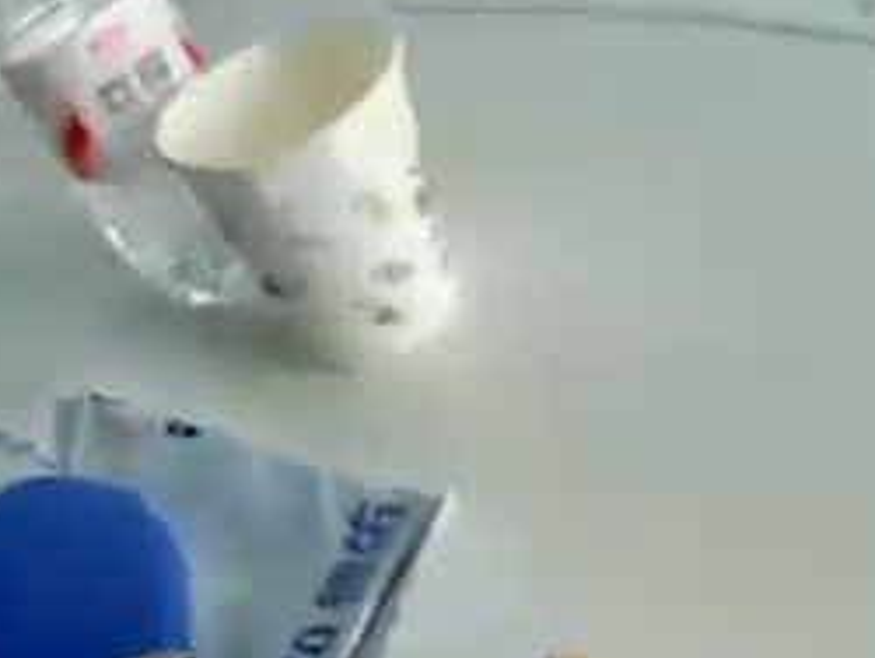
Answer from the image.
For the bottle seen at (78, 19) to reach the location of the paper cup seen at (344, 183), what distances along the camera's left/right, up/down and forward/back are needed? I need it in metres.
0.076 right, 0.056 down, 0.023 back

With the gripper fingers opening to 0.07 m, is the paper cup seen at (344, 183) too wide to fit between them? True or false?
False

